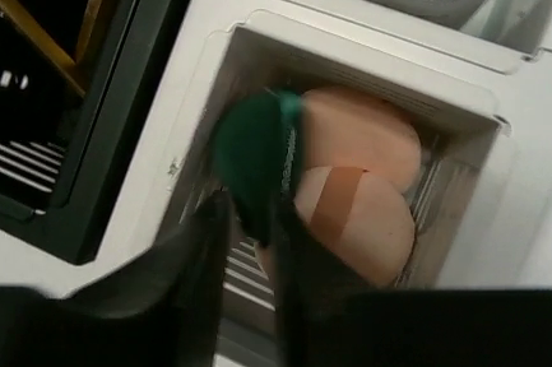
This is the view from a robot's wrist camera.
(1) How far must the fingertips go to be at the dark-green disc near <260, 154>, in m?
Solution: approx. 0.015 m
